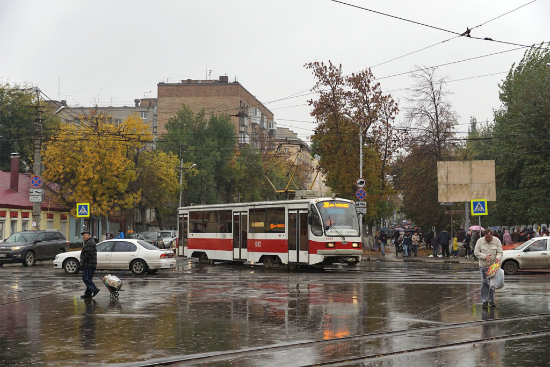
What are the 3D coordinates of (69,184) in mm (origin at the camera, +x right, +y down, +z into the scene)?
(-15309, 80, 50062)

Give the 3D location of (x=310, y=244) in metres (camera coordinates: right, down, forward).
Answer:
(1.39, 2.38, 26.14)

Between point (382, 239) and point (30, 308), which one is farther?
point (382, 239)

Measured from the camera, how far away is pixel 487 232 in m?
14.4

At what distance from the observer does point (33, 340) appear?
34.1 ft

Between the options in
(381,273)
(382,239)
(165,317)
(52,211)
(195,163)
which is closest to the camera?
(165,317)

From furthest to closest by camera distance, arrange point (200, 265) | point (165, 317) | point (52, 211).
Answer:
point (52, 211)
point (200, 265)
point (165, 317)

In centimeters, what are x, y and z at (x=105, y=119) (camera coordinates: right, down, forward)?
(-1311, -498, 5209)

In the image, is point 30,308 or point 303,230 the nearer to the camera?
point 30,308

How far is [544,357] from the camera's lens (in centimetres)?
864

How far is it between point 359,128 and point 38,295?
98.7 ft

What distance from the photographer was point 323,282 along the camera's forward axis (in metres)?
21.0

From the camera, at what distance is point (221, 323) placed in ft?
39.8

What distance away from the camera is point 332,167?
153ft

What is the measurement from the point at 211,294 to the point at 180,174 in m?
46.5

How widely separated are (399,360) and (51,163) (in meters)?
44.4

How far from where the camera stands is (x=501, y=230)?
153 feet

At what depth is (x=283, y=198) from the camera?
30.5 meters

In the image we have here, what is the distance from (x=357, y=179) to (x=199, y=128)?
32.5 m

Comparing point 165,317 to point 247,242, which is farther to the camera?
point 247,242

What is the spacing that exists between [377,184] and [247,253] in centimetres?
1922

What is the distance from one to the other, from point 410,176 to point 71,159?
2533 centimetres

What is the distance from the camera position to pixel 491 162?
38.5m
